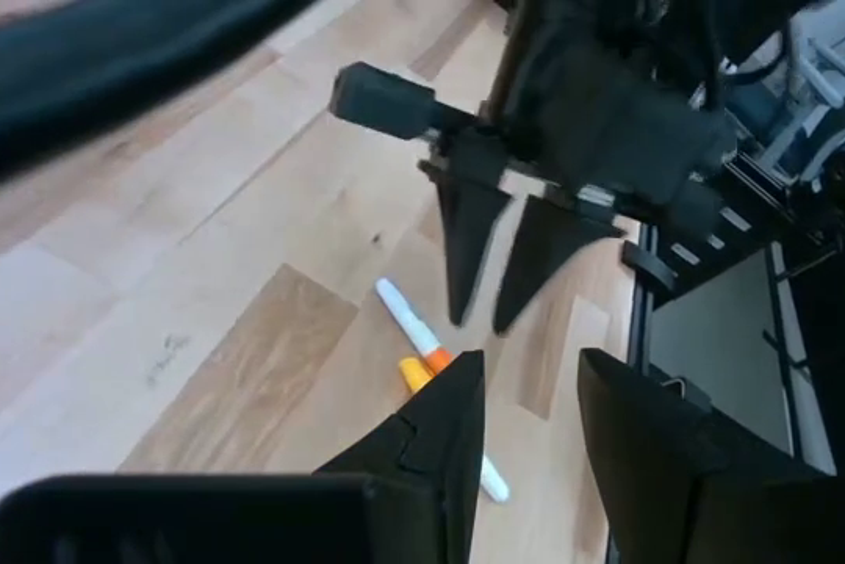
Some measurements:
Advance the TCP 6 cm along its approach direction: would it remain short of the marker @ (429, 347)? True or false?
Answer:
True
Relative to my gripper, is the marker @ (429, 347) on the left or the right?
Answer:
Left
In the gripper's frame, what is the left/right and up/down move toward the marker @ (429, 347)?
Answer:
Left: 4.4 cm; down: 7.1 cm
